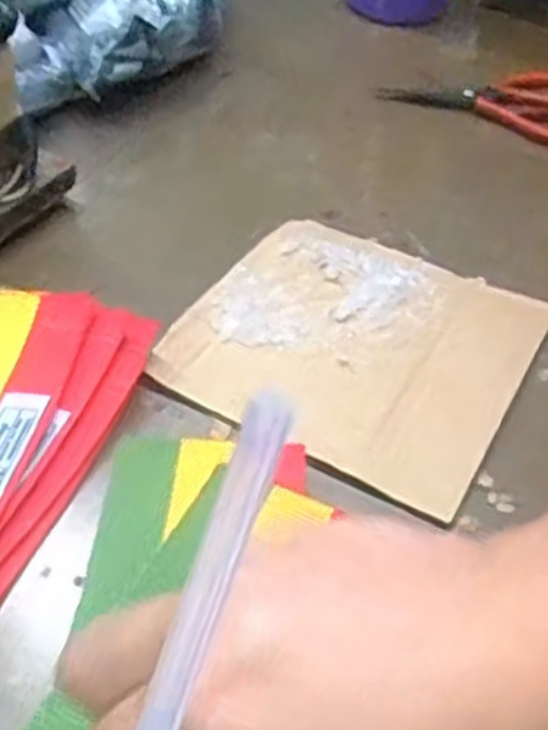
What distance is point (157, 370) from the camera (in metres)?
0.43

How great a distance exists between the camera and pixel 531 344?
47.3 centimetres

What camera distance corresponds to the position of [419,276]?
0.50 meters

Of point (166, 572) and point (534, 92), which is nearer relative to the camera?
point (166, 572)

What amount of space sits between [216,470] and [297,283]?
0.444 ft

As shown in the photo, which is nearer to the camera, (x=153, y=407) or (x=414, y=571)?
(x=414, y=571)

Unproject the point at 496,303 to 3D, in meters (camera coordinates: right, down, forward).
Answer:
(0.119, -0.033, 0.490)

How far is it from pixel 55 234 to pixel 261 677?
38.6cm

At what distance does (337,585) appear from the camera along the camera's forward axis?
0.22m

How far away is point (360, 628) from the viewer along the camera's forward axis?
0.21 meters

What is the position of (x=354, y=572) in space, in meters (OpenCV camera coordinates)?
(0.019, 0.049, 0.227)

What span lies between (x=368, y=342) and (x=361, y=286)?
0.130 ft

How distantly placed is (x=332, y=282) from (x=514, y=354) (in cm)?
10.1

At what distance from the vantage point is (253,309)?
46.8cm

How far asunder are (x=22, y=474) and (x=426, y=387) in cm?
19.0

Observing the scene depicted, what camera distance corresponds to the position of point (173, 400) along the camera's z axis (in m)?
0.43

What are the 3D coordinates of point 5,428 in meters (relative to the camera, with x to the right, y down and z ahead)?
(-0.110, 0.026, 0.383)

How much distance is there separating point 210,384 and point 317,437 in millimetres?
56

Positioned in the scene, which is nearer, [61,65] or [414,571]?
[414,571]

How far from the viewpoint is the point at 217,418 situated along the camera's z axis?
1.377 ft

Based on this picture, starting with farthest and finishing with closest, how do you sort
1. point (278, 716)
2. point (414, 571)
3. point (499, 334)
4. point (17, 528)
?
point (499, 334), point (17, 528), point (414, 571), point (278, 716)

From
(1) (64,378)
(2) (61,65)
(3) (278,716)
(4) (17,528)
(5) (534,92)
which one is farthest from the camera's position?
(5) (534,92)

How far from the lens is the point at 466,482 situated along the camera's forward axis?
1.322 ft
